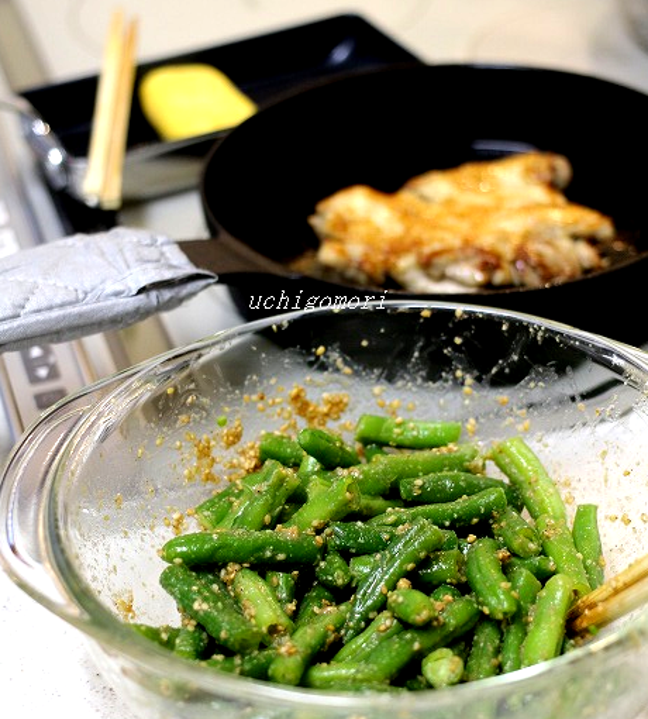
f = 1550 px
Which of the black rectangular tray at pixel <244, 68> and the cooked chicken piece at pixel <465, 227> is at the greater distance from the camera?
the black rectangular tray

At what distance from the camera does the pair of chopsticks at pixel <111, 116> appear in mm?
~807 millimeters

Estimate the physical length of the cooked chicken piece at pixel <465, 227> from the picture. Use mm.
~136 millimeters

Any idea how far the black rectangular tray at pixel <244, 68> is from the cooked chicken piece at pixel <465, 227> in mm?
~246 millimeters

